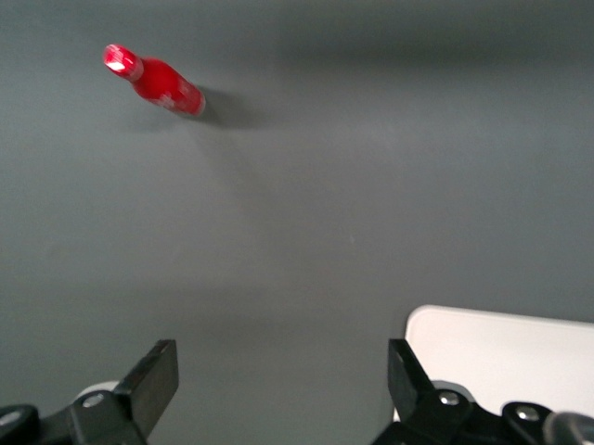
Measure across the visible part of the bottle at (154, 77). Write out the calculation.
Actual span: about 5.1 cm
Edge pixels: (144, 98), (163, 61)
Apparent span = sqrt((163 - 144)^2 + (98 - 61)^2) = 42 px
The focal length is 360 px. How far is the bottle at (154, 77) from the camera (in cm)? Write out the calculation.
Depth = focal length * actual span / apparent span = 360 * 5.1 / 42 = 43.7 cm
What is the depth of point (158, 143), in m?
0.543
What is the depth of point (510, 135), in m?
0.521
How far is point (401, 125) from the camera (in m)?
0.526
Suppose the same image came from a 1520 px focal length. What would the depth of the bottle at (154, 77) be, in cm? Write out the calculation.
Depth = focal length * actual span / apparent span = 1520 * 5.1 / 42 = 184.6 cm
